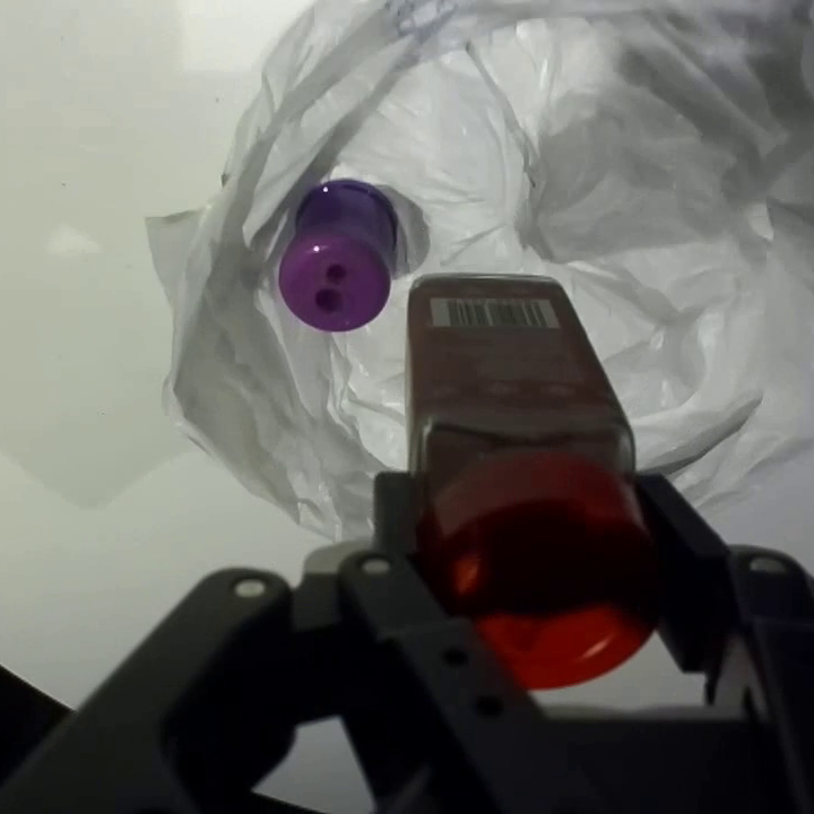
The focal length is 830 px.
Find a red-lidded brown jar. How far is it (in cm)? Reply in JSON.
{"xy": [536, 550], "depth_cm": 13.5}
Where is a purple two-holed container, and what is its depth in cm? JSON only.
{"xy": [336, 269], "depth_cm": 32.6}
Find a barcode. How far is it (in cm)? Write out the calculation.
Pixel: (456, 312)
Edge pixels: (431, 312), (554, 314)
Size in the image = sqrt((554 - 431)^2 + (314 - 312)^2) = 123 px
Actual size: about 2.9 cm
Depth = focal length * actual size / size in the image = 830 * 2.9 / 123 = 19.6 cm
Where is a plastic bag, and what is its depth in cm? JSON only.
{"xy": [632, 148], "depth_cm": 32.8}
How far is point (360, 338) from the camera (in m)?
0.400
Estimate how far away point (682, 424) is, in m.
0.392
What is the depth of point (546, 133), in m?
0.331
